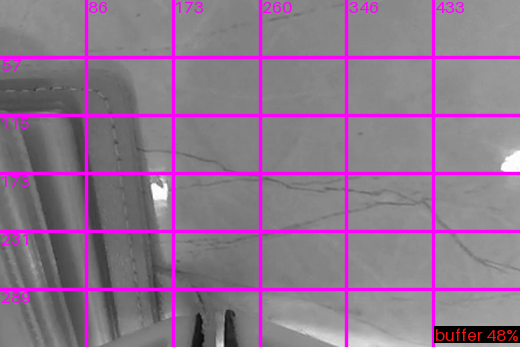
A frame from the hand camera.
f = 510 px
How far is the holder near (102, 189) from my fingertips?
35 mm
